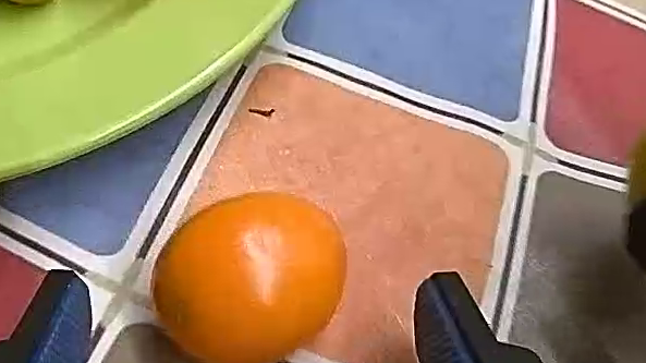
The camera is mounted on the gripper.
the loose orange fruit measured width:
3.7 cm
